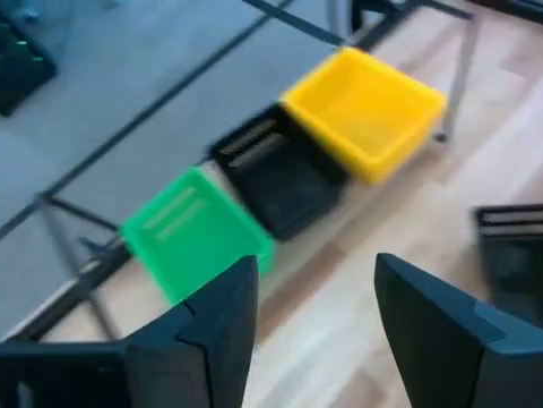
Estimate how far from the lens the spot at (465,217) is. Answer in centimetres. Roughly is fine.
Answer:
44
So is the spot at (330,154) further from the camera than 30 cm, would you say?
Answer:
yes
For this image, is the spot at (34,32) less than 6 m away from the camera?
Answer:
yes
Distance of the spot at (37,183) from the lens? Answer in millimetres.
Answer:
2050
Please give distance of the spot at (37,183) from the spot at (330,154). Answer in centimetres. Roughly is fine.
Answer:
212
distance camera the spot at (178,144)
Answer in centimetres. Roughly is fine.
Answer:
189
